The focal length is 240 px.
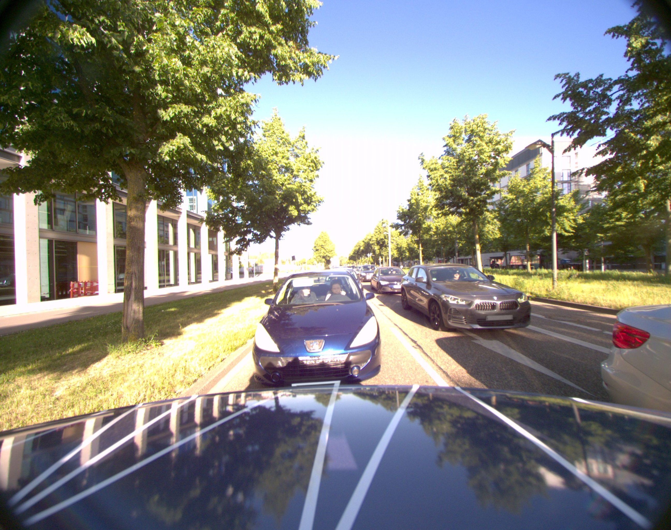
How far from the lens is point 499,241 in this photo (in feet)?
139

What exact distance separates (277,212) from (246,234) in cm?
224

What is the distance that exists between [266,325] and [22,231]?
51.7 ft

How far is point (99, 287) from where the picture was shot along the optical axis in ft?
52.5

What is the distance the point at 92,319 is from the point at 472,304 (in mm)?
11968

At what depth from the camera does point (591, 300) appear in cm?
779

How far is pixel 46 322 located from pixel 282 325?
399 inches

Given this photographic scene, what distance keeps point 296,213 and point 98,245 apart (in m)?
14.0

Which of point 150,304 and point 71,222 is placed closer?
point 150,304

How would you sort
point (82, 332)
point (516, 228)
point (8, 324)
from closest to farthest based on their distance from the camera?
1. point (82, 332)
2. point (8, 324)
3. point (516, 228)

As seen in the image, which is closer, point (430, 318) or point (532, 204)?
point (430, 318)

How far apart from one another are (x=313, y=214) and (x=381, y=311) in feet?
23.6

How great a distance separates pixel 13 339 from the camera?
6.11 m

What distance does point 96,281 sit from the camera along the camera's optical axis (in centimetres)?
1604

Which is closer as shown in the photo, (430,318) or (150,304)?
(430,318)

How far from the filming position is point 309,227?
1720cm

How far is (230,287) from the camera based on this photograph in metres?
21.4

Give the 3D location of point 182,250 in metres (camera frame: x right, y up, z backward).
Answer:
(-14.51, 1.60, -22.13)

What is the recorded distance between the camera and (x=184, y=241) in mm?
22246

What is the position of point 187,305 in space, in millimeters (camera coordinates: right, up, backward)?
(-6695, -1688, -10547)

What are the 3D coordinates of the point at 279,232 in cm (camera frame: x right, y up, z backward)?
(-341, 212, -1416)

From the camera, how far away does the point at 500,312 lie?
4.47m

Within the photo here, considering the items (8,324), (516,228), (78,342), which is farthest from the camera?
(516,228)
